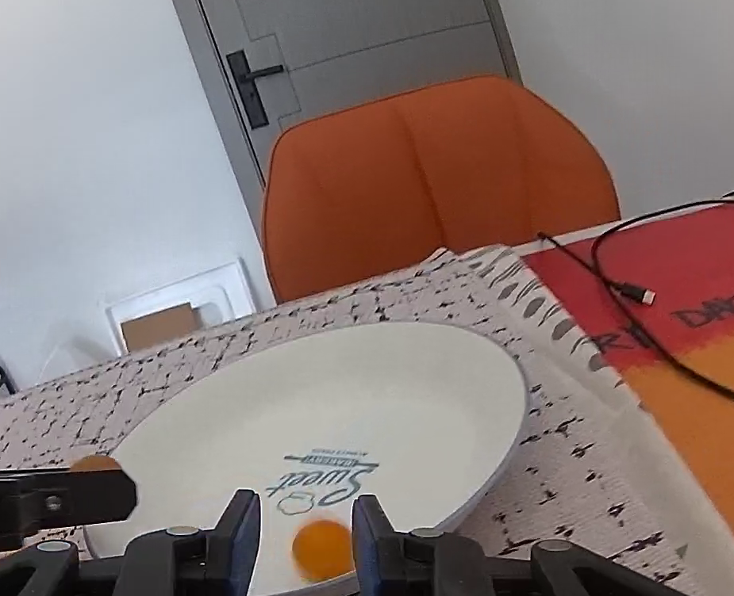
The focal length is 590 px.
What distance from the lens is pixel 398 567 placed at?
0.294 feet

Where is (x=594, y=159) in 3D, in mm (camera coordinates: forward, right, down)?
(742, 307, -190)

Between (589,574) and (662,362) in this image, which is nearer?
(589,574)

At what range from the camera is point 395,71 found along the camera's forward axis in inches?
63.90

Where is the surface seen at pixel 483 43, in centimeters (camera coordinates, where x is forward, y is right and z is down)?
(161.9, 35.5, -75.6)

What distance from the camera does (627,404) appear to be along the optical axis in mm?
245

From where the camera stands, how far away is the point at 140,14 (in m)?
1.505

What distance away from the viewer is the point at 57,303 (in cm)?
173.8

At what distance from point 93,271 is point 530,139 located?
144.0 cm

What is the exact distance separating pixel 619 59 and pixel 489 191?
0.569 metres

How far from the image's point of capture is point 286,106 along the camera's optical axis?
64.09 inches

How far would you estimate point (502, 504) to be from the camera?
0.227 meters

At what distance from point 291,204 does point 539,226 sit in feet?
1.081

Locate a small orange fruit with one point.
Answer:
[323,548]

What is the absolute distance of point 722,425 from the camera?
0.770ft

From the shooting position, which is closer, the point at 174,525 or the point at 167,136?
the point at 174,525

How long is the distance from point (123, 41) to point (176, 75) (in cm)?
20.2

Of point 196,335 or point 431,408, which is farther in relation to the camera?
point 196,335
